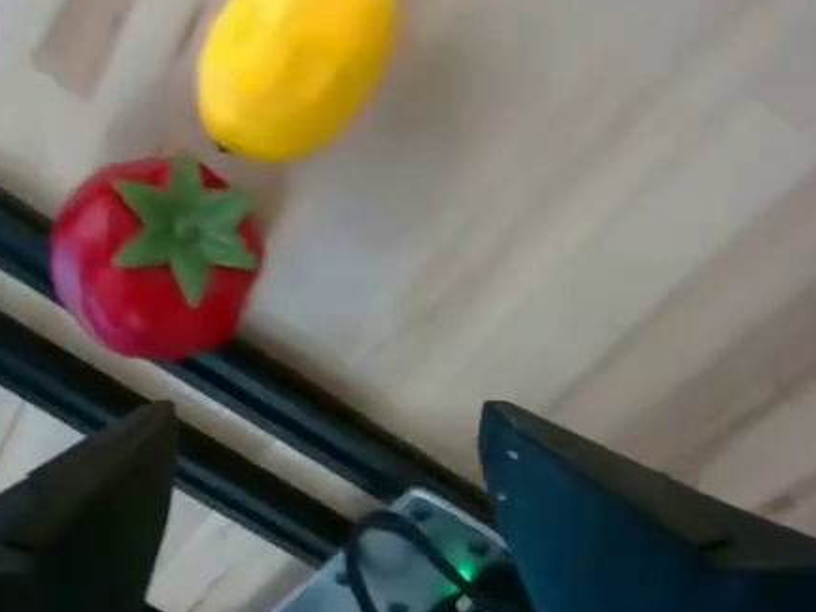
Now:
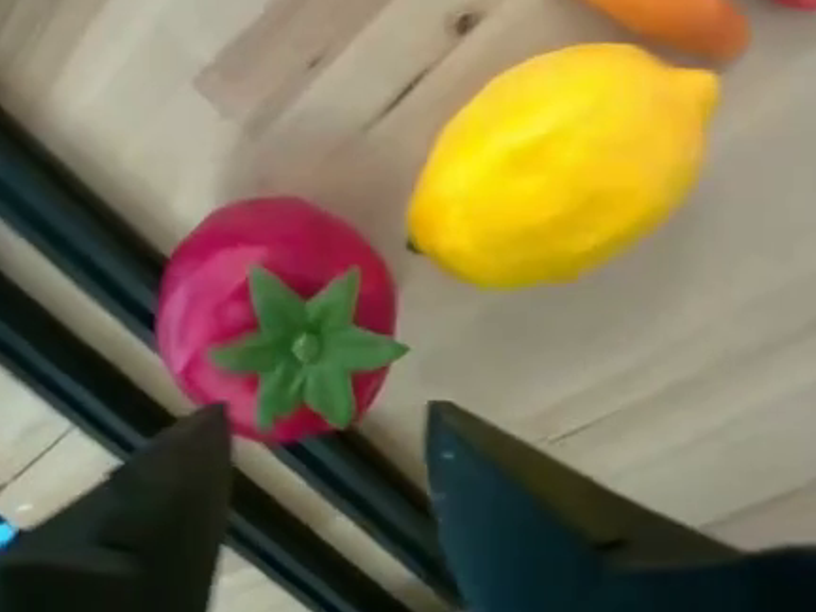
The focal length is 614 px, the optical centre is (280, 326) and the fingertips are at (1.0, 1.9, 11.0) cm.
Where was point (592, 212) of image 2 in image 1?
[306, 62]
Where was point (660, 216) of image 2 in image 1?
[369, 57]
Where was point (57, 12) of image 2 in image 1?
out of view
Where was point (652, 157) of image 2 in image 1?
[339, 5]
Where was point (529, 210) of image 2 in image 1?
[263, 73]
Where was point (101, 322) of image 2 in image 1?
[13, 290]
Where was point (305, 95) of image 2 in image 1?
[116, 50]
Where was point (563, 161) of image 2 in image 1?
[272, 24]
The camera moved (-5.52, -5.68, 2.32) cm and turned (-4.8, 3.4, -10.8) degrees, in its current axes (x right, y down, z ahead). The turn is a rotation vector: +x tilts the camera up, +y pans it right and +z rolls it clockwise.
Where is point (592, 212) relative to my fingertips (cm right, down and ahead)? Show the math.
Match in image 1: (306, 62)
Lens distortion: small
With the camera's turn undone = (306, 62) rotated by (4.8, -3.4, 10.8) degrees = (326, 6)
Disparity in x = 326 - 592 = -266 px
Pixels from centre = 326 - 280 = 46 px
Depth = (focal length × move right - pixels from centre × move ahead) / disparity = (614 × (-5.52) - 46 × 2.32) / (-266) = (-3389.28 - 106.72) / (-266) = -3496 / (-266) = 13.1 cm
Right of the camera = (x - centre x) × depth / focal length = (592 - 280) × 13.1 / 614 = 6.7 cm
Down from the camera = (y - centre y) × depth / focal length = (212 - 326) × 13.1 / 614 = -2.4 cm
From the fingertips = (right, down, depth) - fingertips = (6.7, -2.4, 13.1) - (1.0, 1.9, 11.0) = (5.7, -4.3, 2.1) cm
Would the fingertips close on that exact spot? no
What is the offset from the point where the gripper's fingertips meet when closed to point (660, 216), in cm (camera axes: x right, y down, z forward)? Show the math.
Match in image 1: (369, 57)
Lens distortion: small
With the camera's turn undone = (369, 57) rotated by (4.8, -3.4, 10.8) degrees = (390, 15)
Disparity in x = 390 - 660 = -270 px
Pixels from centre = 390 - 280 = 110 px
Depth = (focal length × move right - pixels from centre × move ahead) / disparity = (614 × (-5.52) - 110 × 2.32) / (-270) = (-3389.28 - 255.2) / (-270) = -3644.48 / (-270) = 13.5 cm
Right of the camera ≈ 8.5 cm
Down from the camera ≈ -2.5 cm
From the fingertips = (right, down, depth) - fingertips = (8.5, -2.5, 13.5) - (1.0, 1.9, 11.0) = (7.5, -4.4, 2.5) cm
Would the fingertips close on that exact spot? no
